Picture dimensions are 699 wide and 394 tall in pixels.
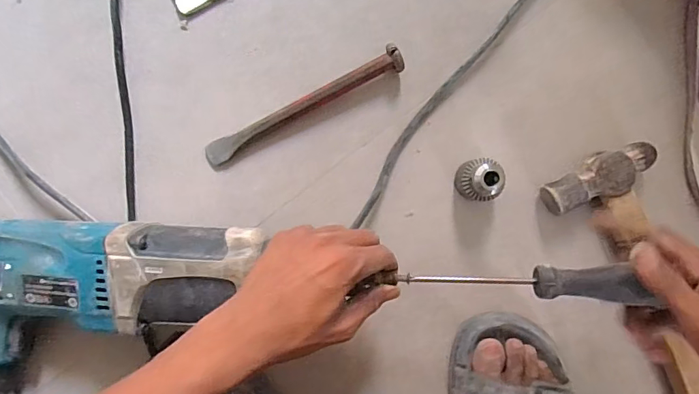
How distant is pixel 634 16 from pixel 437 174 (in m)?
0.24

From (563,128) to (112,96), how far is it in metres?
0.44

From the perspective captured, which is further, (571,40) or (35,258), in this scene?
(571,40)

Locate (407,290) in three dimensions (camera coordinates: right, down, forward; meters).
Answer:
(0.057, 0.091, 0.454)

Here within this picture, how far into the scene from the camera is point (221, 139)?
442mm

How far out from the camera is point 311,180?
452mm

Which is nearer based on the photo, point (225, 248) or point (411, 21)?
point (225, 248)

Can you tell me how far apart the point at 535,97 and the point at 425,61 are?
11.5cm

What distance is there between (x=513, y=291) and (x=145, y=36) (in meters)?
0.44

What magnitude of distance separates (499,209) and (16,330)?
0.45m

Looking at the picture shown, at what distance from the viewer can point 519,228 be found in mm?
466

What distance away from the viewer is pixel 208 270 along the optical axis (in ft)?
1.16

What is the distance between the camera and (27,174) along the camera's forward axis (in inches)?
16.94

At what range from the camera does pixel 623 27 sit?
0.45m

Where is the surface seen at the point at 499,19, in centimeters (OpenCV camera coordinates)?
(14.3, -16.9, 44.1)

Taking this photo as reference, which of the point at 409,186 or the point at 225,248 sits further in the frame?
the point at 409,186

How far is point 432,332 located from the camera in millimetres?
460

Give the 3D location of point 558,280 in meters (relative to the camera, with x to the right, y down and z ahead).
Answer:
(0.157, 0.063, 0.346)

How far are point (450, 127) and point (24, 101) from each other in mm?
408

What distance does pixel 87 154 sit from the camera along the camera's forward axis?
435 mm

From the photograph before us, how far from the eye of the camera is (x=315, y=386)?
0.45 metres
